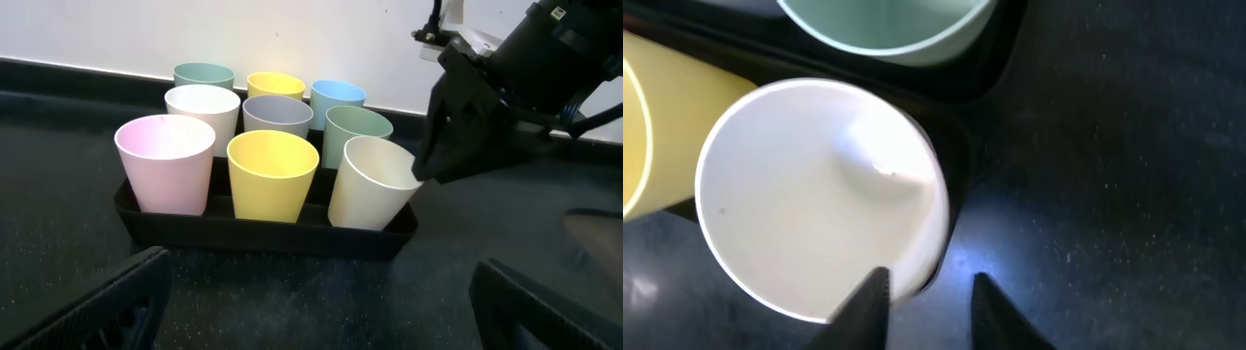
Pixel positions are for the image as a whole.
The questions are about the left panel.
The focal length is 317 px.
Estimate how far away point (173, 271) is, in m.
0.258
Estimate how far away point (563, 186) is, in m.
0.520
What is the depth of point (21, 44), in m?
0.426
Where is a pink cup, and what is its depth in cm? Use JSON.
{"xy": [167, 161], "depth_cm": 23.4}
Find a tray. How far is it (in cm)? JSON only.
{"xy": [263, 234], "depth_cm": 27.5}
